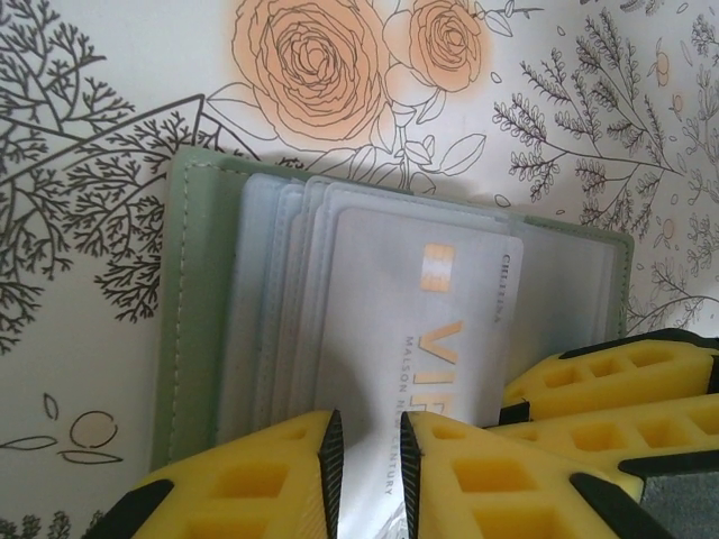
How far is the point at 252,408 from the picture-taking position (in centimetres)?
9.2

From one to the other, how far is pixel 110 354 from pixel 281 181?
4.8cm

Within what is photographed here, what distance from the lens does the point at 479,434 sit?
77 millimetres

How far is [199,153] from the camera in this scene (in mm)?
88

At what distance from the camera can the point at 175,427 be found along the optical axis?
0.09m

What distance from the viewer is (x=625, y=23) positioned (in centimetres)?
16.6

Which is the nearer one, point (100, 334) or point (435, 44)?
point (100, 334)

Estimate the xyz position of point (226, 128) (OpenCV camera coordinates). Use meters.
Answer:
(-0.029, -0.030, 0.091)

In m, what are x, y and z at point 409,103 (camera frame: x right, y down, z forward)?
(0.012, -0.044, 0.115)

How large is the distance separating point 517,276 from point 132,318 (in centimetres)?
9.4

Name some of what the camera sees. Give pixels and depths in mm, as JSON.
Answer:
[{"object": "card holder", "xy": [196, 326], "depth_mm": 88}]

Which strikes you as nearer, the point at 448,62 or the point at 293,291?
the point at 293,291

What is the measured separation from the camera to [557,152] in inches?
5.84

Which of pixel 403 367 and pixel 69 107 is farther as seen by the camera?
pixel 403 367

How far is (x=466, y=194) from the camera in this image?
0.13 meters

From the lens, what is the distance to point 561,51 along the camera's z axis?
14.7 centimetres

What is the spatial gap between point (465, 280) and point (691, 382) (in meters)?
0.06

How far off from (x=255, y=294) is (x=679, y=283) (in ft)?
0.65
